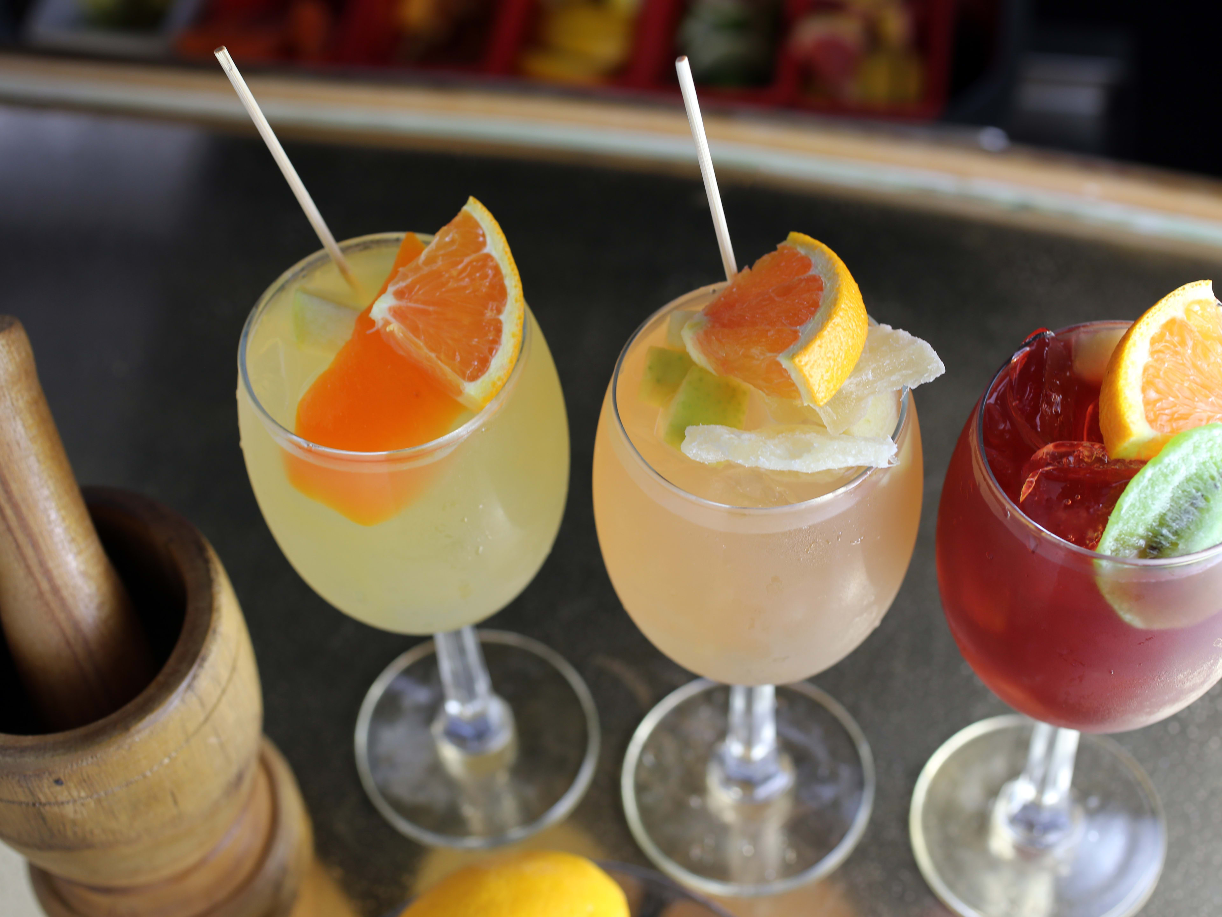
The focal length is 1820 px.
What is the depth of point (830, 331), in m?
0.413
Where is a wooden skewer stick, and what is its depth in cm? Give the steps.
Pixel: (286, 168)
Edge pixels: (218, 48), (359, 292)
Apparent size = √((359 - 218)² + (292 - 48)²) = 282 px
Physical size ≈ 6.7 cm
Distance = focal length × physical size / apparent size = 1820 × 6.7 / 282 = 43.2 cm
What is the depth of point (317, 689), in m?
0.550
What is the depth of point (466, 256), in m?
0.447
